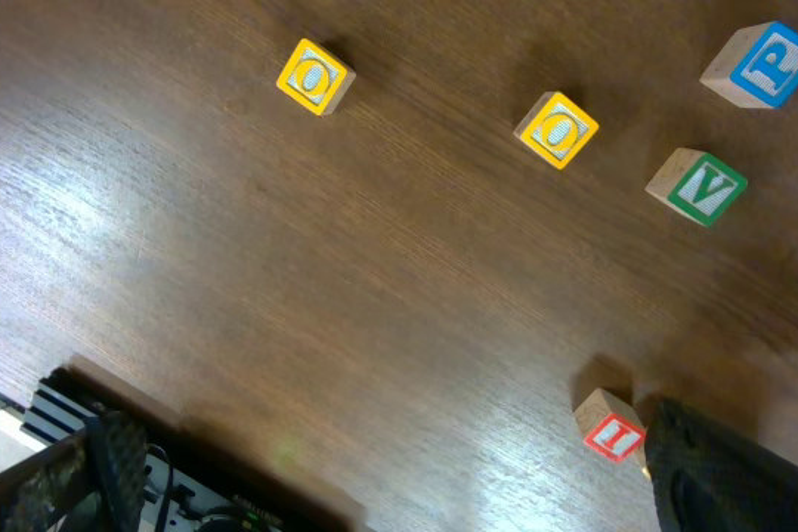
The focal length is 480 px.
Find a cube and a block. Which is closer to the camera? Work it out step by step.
Cube: pixel (315, 79), depth ≈ 26.3 cm
Block: pixel (761, 65), depth ≈ 23.3 cm
Depths: 23.3 < 26.3
Closer: block
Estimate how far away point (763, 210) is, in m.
0.284
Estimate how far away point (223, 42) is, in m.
0.294
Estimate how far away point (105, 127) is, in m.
0.322
